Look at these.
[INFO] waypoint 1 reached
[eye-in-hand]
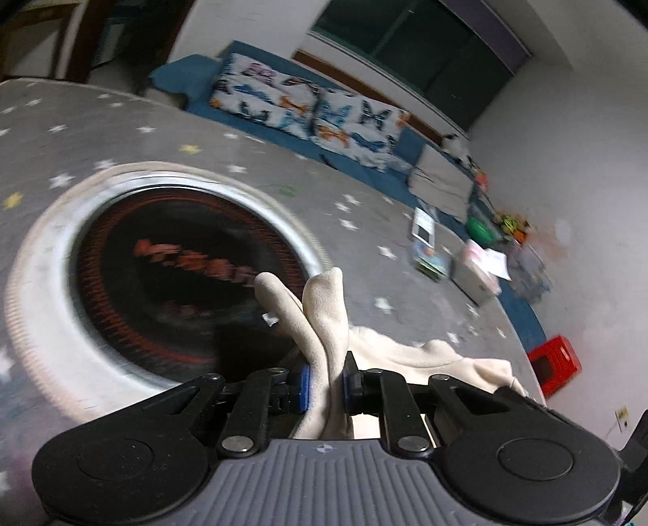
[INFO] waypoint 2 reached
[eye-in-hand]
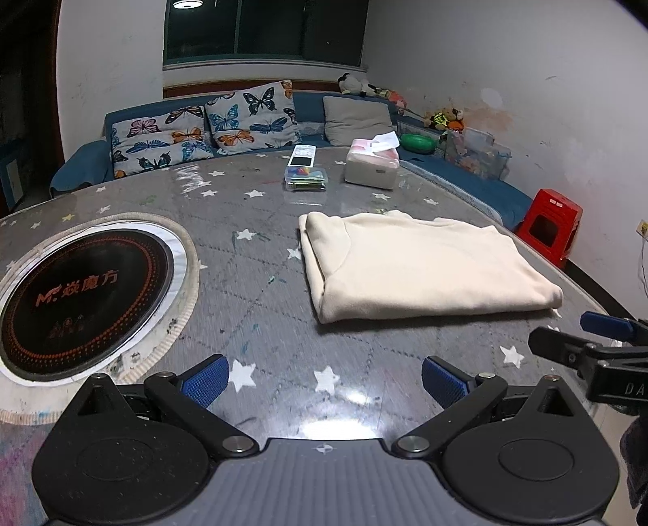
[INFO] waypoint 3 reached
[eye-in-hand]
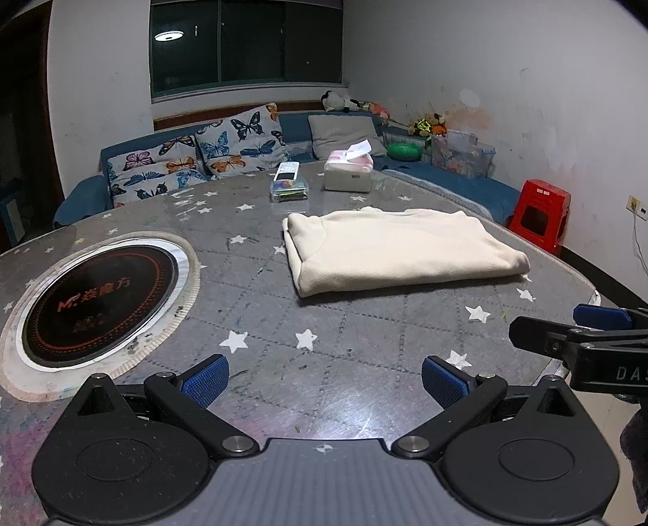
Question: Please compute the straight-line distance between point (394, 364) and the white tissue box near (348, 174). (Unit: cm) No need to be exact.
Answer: 40 centimetres

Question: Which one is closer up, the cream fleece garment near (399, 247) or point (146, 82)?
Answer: The cream fleece garment near (399, 247)

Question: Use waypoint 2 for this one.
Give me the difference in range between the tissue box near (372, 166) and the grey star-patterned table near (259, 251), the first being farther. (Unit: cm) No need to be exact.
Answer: 15 centimetres

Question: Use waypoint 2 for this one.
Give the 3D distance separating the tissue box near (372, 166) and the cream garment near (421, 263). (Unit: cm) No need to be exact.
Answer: 26 centimetres

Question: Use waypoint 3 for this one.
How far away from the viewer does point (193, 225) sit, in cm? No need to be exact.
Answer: 43 centimetres

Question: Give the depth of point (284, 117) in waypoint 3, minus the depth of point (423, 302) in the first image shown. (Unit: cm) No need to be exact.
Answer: 162 centimetres

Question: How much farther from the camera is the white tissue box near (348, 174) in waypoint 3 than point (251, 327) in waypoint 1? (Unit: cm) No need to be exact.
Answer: 28 centimetres

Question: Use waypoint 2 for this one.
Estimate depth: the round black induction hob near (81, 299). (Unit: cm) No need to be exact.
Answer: 23 centimetres

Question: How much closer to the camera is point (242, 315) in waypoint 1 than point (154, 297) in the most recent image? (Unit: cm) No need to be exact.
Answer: 5 centimetres

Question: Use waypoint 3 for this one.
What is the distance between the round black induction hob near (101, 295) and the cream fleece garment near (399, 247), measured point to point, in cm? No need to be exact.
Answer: 35 centimetres

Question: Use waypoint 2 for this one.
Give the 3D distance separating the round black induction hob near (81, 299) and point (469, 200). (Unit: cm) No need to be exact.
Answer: 159 centimetres

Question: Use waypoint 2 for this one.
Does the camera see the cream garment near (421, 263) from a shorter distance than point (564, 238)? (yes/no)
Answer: Yes

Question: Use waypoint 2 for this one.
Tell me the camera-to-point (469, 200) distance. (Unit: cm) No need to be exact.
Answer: 139 centimetres

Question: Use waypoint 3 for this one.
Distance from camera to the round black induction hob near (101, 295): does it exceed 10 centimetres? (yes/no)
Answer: Yes

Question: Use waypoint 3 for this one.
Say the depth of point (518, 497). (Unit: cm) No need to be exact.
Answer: 4 centimetres

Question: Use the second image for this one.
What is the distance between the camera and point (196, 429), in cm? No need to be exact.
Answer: 6 centimetres

